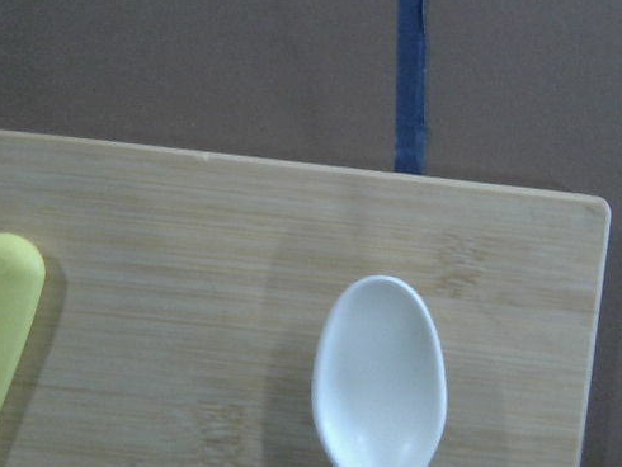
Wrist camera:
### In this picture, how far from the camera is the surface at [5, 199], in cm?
Approx. 17.5 cm

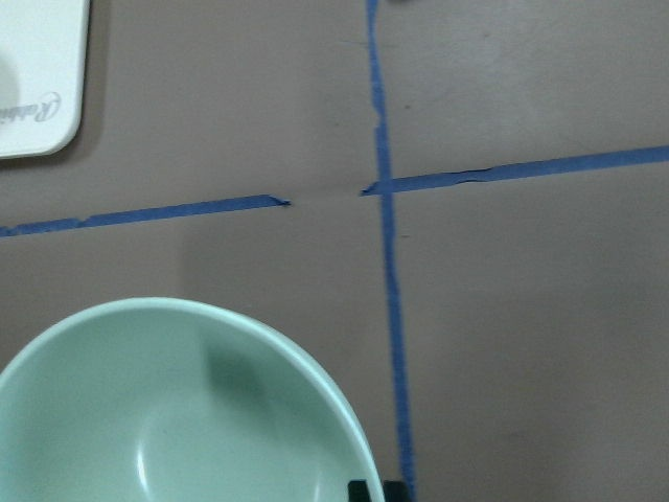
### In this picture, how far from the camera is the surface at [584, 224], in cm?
Approx. 31.5 cm

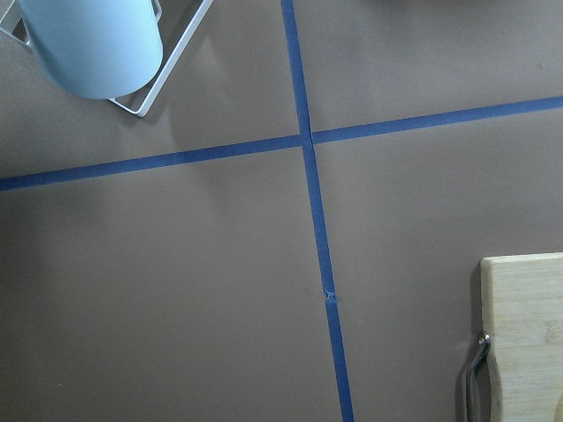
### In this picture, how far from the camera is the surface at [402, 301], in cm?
Approx. 34.8 cm

